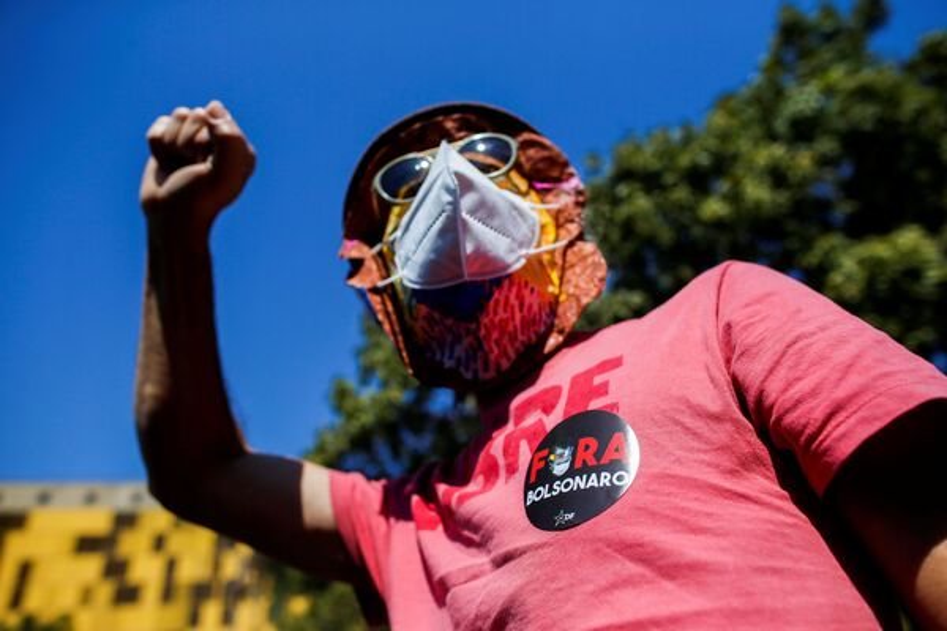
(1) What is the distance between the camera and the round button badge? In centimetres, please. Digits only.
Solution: 50.0
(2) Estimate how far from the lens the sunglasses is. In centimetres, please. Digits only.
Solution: 74.8
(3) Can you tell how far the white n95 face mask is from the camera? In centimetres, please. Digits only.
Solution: 66.7
